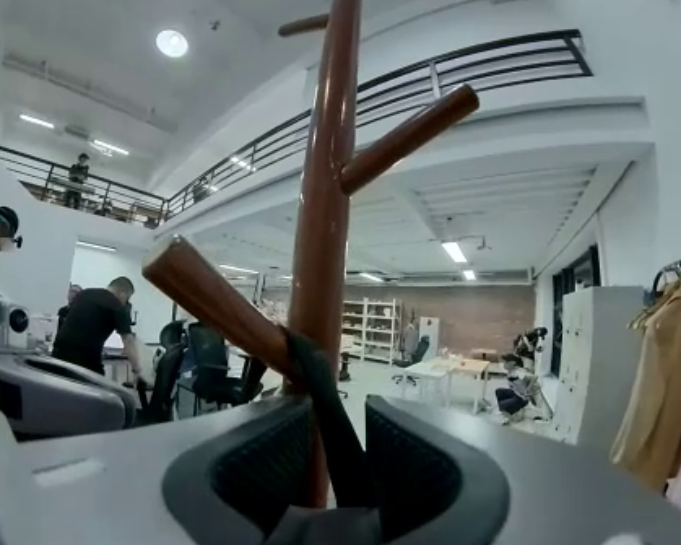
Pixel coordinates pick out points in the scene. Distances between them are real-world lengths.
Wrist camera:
Between the point at (507, 319) and the point at (390, 104), the distance is 477 centimeters.
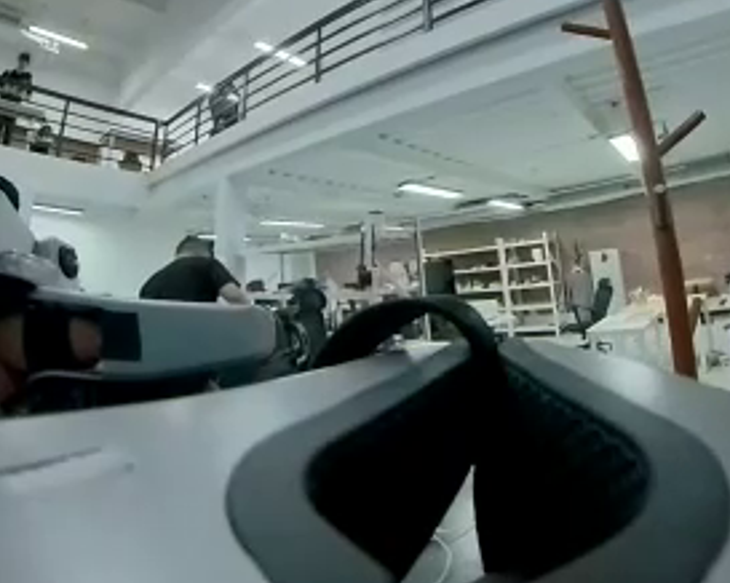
Between the point at (284, 121) and the point at (410, 145), the distance is 131 centimeters.
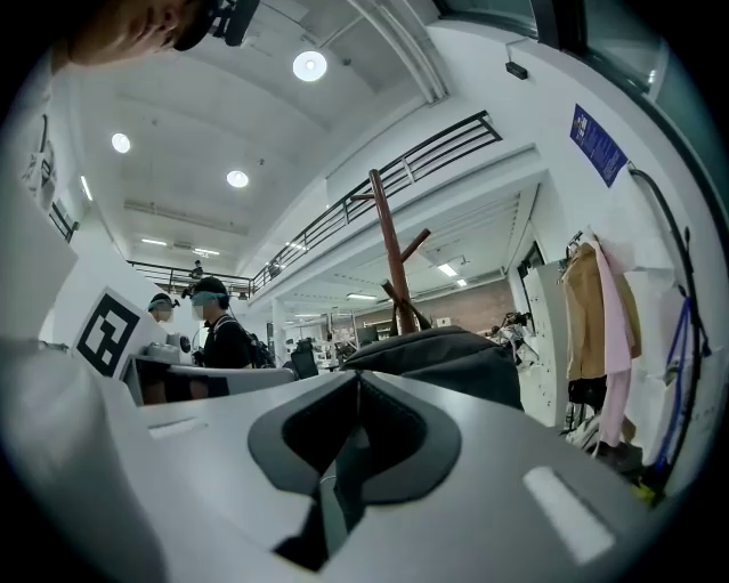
Between the point at (221, 204) and the point at (219, 236), the distance is 169 centimeters.
